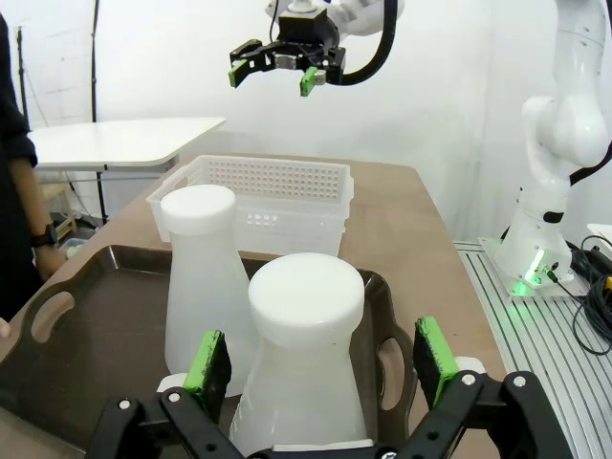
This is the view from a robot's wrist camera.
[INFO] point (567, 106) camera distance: 18.3 inches
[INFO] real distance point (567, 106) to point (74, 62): 91.7 inches
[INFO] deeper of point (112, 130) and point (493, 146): Point (493, 146)
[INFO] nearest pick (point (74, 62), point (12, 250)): Point (12, 250)
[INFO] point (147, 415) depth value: 3.7 inches
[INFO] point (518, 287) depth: 25.3 inches
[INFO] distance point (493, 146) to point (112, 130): 64.4 inches
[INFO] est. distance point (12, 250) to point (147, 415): 20.2 inches
